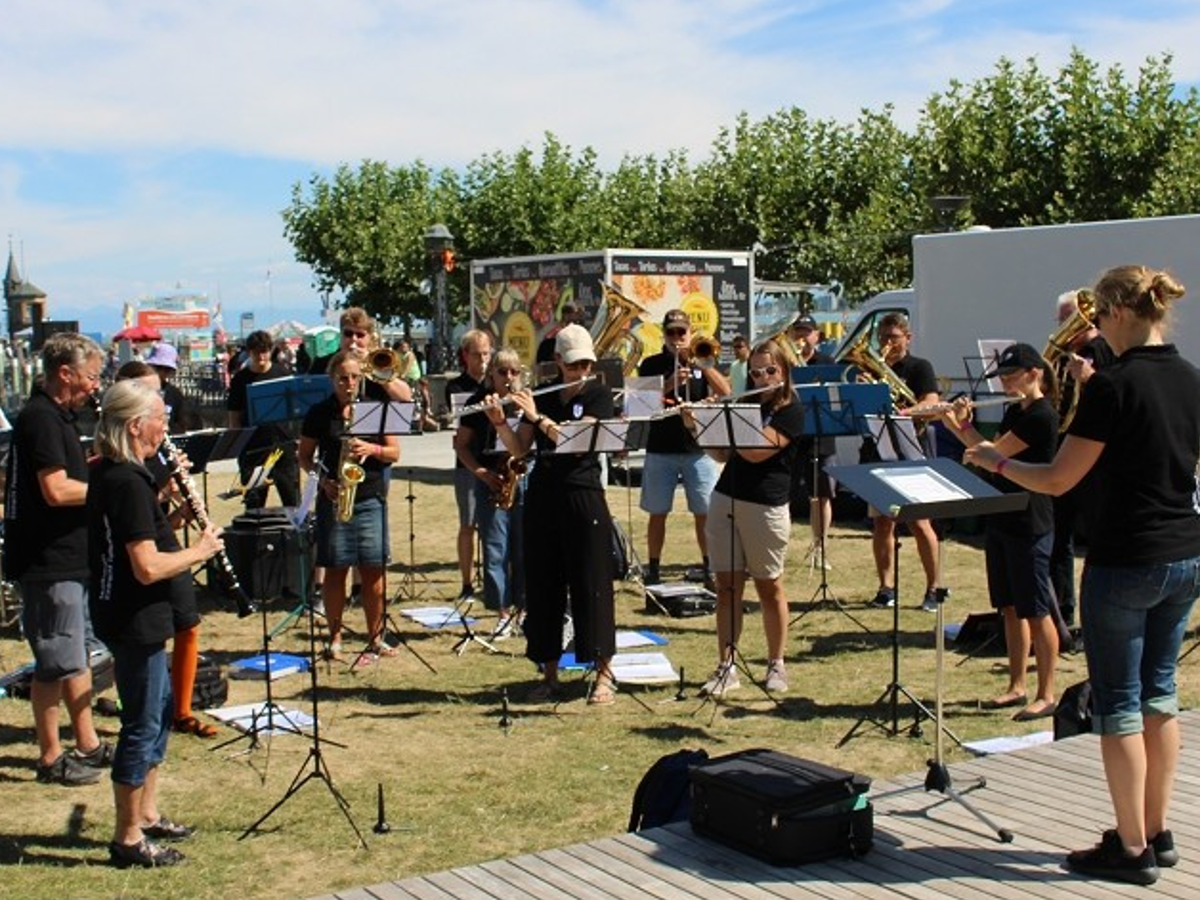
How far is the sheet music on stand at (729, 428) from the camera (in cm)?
735.2
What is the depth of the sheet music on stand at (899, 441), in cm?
783.6
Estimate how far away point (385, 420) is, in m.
8.062
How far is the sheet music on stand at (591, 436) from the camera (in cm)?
735.9
